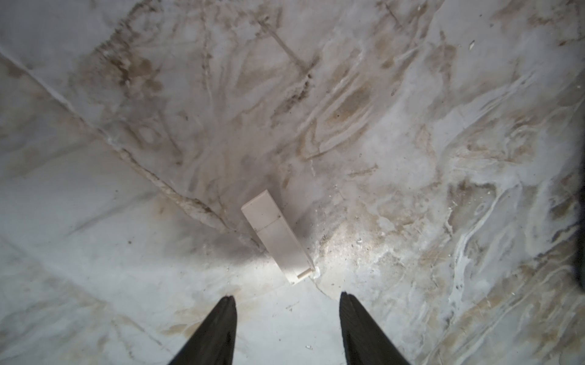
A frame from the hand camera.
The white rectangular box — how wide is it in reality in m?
About 0.02 meters.
